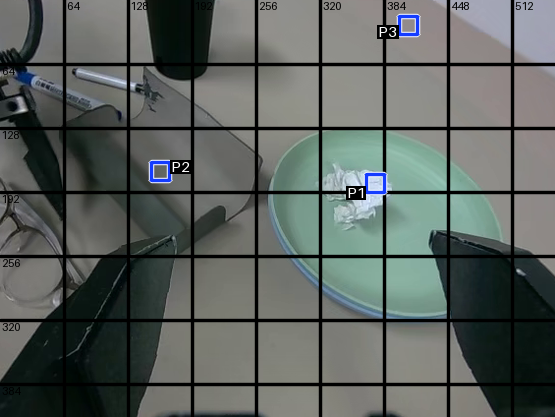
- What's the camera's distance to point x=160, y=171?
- I'd say 324 mm.
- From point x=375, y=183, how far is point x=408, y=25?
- It's about 406 mm.
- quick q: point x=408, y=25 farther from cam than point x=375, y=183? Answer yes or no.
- yes
